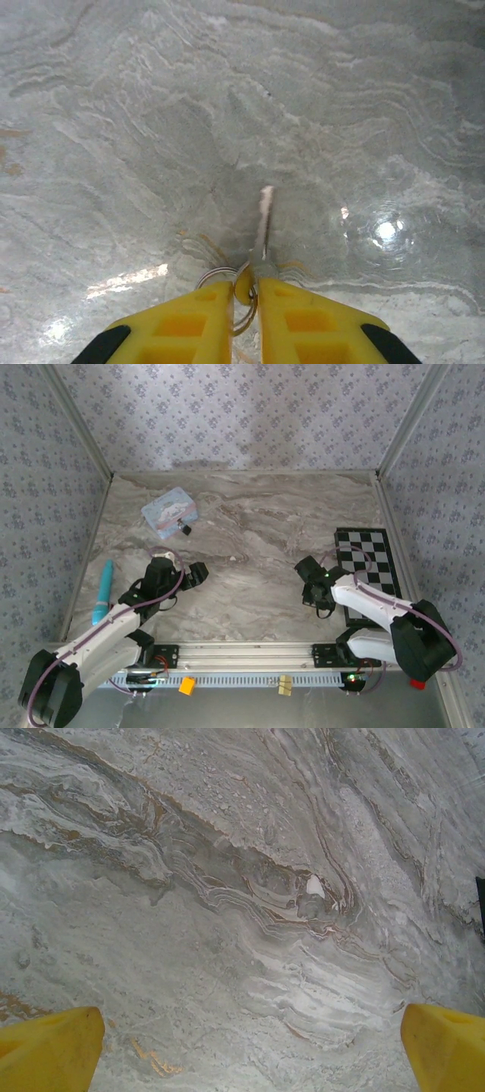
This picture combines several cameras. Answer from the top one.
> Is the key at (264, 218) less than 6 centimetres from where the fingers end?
yes
